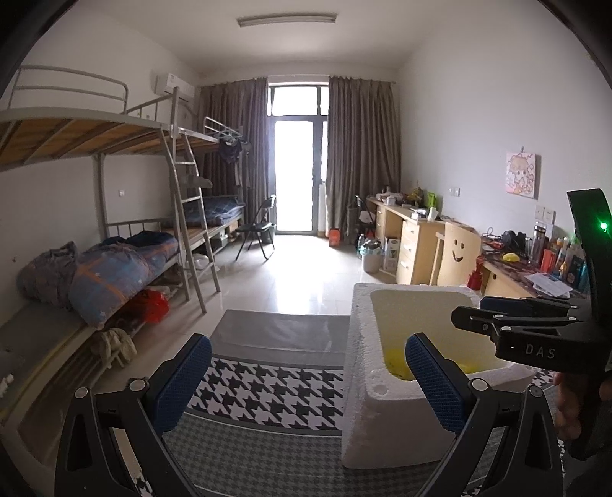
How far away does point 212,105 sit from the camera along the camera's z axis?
296.5 centimetres

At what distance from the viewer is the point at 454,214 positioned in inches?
76.16

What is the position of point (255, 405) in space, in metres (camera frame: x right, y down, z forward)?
(-0.074, 0.194, 0.283)

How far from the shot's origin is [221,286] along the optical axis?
7.107ft

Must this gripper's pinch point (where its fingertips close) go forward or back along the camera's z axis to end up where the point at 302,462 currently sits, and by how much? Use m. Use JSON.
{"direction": "forward", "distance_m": 0.072}

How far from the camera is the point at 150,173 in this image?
2.313 metres

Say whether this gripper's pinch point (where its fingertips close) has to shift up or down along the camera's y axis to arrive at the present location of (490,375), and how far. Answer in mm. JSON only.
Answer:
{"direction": "down", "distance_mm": 53}

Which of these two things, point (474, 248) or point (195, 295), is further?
point (195, 295)

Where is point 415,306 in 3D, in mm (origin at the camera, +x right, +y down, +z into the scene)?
(136, 51, 274)

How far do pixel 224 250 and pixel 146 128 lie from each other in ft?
6.955

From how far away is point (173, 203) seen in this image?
155.2cm

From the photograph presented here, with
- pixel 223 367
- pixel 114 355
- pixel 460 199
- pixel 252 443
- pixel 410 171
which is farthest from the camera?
pixel 410 171

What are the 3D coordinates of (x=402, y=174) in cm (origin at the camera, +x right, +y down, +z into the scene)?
(145.1, -141.3, 320.8)

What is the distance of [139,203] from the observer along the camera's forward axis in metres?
2.198

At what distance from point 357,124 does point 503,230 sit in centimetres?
275.1

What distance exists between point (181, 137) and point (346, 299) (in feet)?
6.669

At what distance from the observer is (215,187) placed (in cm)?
346.7

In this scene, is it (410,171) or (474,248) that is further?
(410,171)

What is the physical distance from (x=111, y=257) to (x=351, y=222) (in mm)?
2865

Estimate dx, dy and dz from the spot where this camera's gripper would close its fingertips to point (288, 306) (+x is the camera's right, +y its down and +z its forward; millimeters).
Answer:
(-156, 293, 1783)

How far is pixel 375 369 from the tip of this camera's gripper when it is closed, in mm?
71

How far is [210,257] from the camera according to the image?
77.70 inches

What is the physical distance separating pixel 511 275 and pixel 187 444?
113.1 cm

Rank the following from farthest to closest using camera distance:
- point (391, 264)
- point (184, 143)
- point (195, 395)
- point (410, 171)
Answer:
1. point (410, 171)
2. point (391, 264)
3. point (184, 143)
4. point (195, 395)

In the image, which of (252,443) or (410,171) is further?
(410,171)

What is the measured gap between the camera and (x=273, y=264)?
2.719 m

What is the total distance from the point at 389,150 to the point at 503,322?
3.761 meters
